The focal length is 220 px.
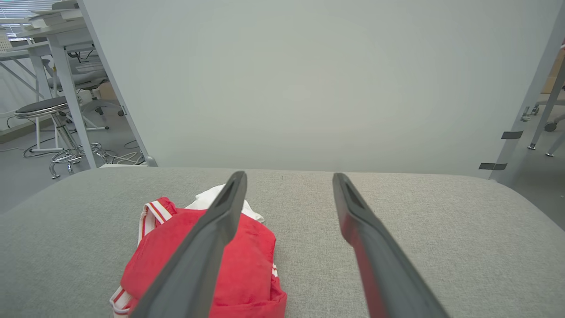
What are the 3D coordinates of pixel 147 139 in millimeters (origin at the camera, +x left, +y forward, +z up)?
(527, 832, 75)

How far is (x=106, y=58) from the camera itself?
27.11 inches

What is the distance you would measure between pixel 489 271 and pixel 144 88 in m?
0.928

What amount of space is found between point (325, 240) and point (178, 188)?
318 mm

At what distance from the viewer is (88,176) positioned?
1.801ft

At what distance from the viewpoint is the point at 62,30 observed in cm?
77.0

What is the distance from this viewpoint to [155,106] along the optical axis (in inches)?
29.06

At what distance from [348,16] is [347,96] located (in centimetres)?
18.2

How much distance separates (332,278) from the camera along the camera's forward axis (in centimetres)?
25.7

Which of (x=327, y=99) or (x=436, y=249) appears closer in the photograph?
(x=436, y=249)

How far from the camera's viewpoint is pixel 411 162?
621 millimetres

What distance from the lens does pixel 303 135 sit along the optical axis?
25.88 inches

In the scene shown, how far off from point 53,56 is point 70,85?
133 mm

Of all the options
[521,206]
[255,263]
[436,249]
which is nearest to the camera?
[255,263]

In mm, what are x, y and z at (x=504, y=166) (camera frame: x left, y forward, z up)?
(-599, 563, -21)

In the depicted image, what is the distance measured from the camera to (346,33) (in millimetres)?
495

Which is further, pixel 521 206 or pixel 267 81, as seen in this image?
pixel 267 81

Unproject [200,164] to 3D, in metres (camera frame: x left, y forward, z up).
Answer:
(0.317, 0.829, -0.022)

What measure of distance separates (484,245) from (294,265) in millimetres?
258

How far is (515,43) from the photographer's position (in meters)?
0.429

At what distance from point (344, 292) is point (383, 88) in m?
0.477

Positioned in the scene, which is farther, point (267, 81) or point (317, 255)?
point (267, 81)

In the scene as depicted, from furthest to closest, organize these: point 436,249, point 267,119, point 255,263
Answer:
point 267,119 → point 436,249 → point 255,263
